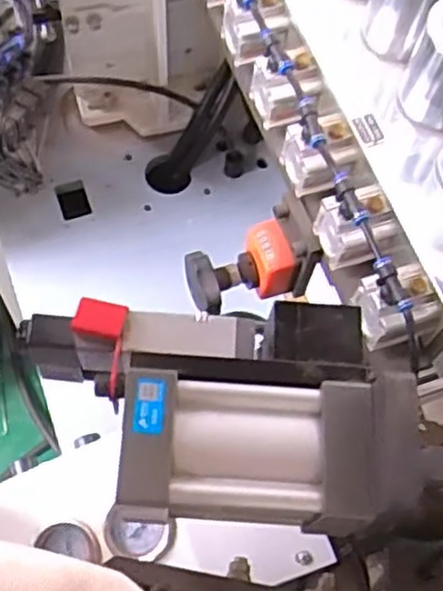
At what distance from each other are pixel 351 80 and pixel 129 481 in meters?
0.427

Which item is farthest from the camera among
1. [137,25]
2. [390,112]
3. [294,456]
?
[137,25]

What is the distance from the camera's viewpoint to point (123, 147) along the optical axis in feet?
3.033

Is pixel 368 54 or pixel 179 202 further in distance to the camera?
pixel 179 202

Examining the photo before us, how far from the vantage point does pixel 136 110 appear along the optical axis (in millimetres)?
930

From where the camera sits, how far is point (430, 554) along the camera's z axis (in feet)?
1.384

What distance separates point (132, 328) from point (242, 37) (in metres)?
0.337

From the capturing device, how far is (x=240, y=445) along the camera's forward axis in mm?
396

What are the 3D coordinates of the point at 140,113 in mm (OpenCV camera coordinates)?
(-103, -230, 932)

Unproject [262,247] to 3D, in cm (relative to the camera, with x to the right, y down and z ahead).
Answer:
(3.5, -4.1, 62.9)

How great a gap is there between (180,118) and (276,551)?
577mm

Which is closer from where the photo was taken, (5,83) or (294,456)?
(294,456)

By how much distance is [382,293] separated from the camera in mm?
508

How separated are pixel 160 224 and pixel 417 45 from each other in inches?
15.98

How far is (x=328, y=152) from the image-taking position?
589mm

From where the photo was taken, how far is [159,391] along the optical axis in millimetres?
395

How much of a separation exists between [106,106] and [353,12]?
391 mm

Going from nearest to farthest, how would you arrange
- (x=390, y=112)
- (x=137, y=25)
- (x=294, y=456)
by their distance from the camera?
(x=294, y=456) < (x=390, y=112) < (x=137, y=25)

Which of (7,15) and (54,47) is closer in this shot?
(7,15)

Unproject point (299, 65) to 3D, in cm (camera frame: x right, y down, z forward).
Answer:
(6.4, -18.8, 60.8)

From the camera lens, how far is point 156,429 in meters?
0.386

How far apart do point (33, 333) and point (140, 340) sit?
0.064 m

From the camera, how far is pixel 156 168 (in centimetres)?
92.2
